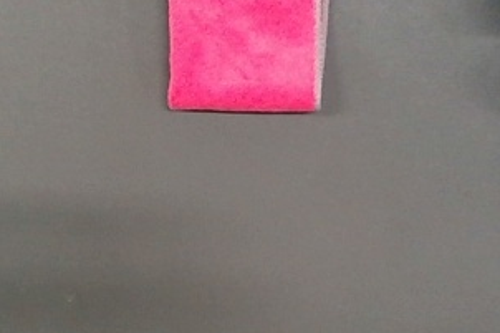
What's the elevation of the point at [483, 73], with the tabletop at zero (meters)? around 0.000 meters
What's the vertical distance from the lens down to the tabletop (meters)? around 0.530 meters
